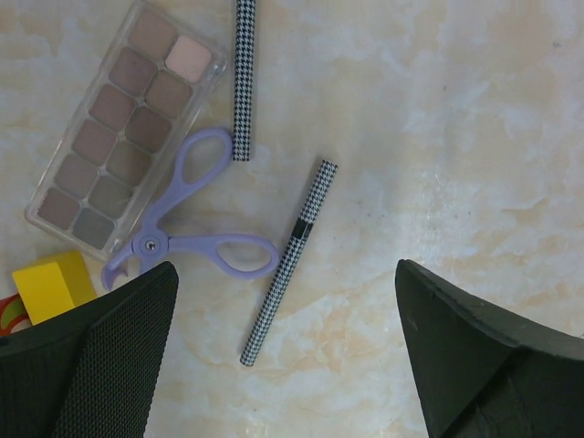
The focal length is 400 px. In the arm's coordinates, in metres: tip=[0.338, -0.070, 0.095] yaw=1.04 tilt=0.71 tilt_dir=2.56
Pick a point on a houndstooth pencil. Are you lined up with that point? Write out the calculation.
Houndstooth pencil: at (304, 224)
Where the gripper would land, going straight down: (279, 231)
Error right in the picture ~ 0.014 m
Error up in the picture ~ 0.006 m
Picture right, in the arm's axes = (cos(yaw), sin(yaw)) = (cos(1.04), sin(1.04)) = (0.506, 0.862)
Picture up, in the arm's axes = (-sin(yaw), cos(yaw)) = (-0.862, 0.506)
Move = error right * picture right + error up * picture up = 0.014 * (0.506, 0.862) + 0.006 * (-0.862, 0.506) = (0.002, 0.015) m
Target = tip + move = (0.338, -0.070) + (0.002, 0.015) = (0.340, -0.055) m
Length of the move = sqrt(0.002**2 + 0.015**2) = 0.015 m
Lined up (within 0.02 m)? 0.015 < 0.02, so yes
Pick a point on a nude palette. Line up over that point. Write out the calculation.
Nude palette: at (161, 67)
Where the gripper would land, going straight down: (279, 231)
Error right in the picture ~ -0.061 m
Error up in the picture ~ 0.087 m
Picture right, in the arm's axes = (cos(yaw), sin(yaw)) = (cos(1.04), sin(1.04)) = (0.506, 0.862)
Picture up, in the arm's axes = (-sin(yaw), cos(yaw)) = (-0.862, 0.506)
Move = error right * picture right + error up * picture up = -0.061 * (0.506, 0.862) + 0.087 * (-0.862, 0.506) = (-0.106, -0.009) m
Target = tip + move = (0.338, -0.070) + (-0.106, -0.009) = (0.232, -0.079) m
Length of the move = sqrt((-0.106)**2 + (-0.009)**2) = 0.106 m
Lined up already (within 0.02 m)? 0.106 >= 0.02, so no
